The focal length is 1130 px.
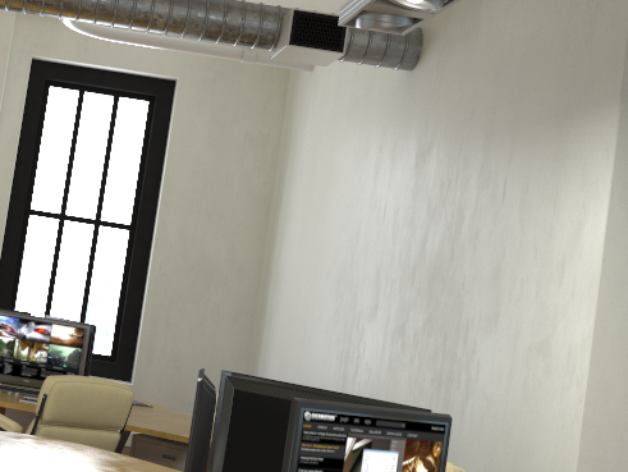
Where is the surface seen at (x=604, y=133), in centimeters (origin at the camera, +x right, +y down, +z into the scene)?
(129, -48, 589)

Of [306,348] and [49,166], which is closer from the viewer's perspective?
[306,348]

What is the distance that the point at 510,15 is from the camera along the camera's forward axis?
7.14 metres

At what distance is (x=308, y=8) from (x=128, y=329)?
12.7 ft

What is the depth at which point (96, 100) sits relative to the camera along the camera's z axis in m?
19.8

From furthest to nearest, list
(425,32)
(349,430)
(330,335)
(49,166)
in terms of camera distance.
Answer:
(49,166)
(330,335)
(425,32)
(349,430)

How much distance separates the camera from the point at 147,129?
40.9 feet

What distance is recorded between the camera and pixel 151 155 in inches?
486

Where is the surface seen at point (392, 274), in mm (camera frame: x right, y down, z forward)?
(511, 264, 8410)

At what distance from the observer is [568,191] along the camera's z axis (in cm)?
613

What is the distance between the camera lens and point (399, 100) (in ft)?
29.0

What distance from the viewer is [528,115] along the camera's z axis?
6.70 m

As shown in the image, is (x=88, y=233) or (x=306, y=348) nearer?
(x=306, y=348)

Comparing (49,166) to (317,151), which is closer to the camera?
(317,151)

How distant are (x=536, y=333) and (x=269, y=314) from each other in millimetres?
5737

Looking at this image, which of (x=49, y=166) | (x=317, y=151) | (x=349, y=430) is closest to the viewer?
(x=349, y=430)

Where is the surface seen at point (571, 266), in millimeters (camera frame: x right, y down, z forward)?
(1166, 141, 5988)

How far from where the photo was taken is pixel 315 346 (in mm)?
9973

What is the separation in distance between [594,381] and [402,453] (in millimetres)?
1931

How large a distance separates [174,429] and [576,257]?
9.05 ft

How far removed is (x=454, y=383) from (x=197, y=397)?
11.7 ft

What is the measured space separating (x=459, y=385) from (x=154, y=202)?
236 inches

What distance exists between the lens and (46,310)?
12103 millimetres
